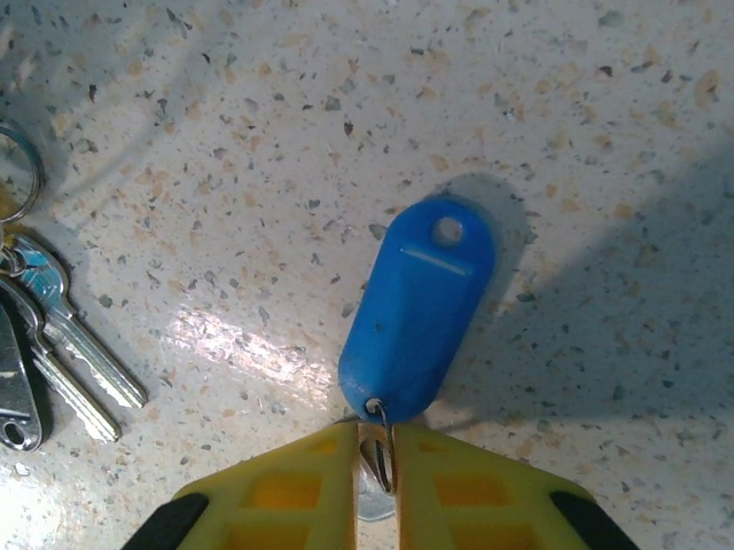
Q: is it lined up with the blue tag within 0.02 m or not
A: no
